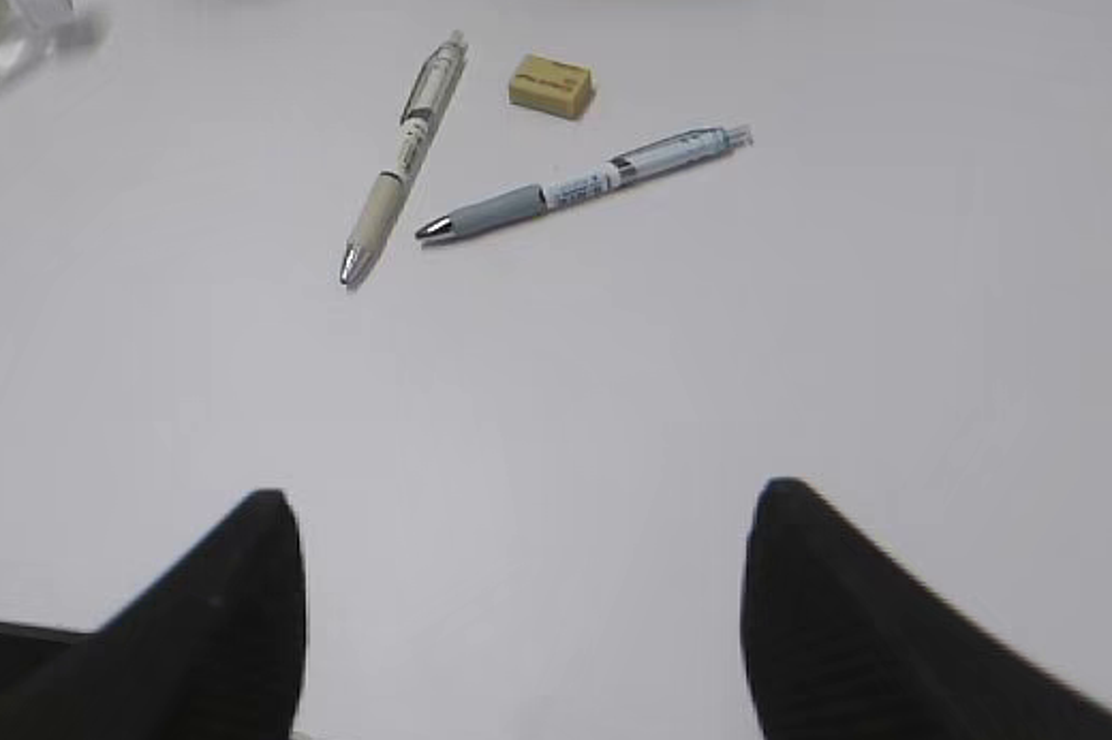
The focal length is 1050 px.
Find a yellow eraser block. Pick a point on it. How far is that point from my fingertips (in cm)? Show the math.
Where the fingertips would meet: at (526, 566), depth ≈ 12.1 cm
Yellow eraser block: at (548, 86), depth ≈ 44.9 cm
Forward = object depth − fingertip depth = 44.9 − 12.1 = 32.8 cm
Right of the fingertips ≈ 0.6 cm
Down from the fingertips ≈ -13.7 cm
Straight-line distance = √(forward² + right² + down²) = √(32.8² + 0.6² + (-13.7)²) = 35.6 cm
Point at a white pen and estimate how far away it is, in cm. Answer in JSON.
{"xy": [439, 75], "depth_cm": 46.4}
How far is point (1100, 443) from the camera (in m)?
0.349
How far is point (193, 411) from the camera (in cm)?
38.8
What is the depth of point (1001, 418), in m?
0.357
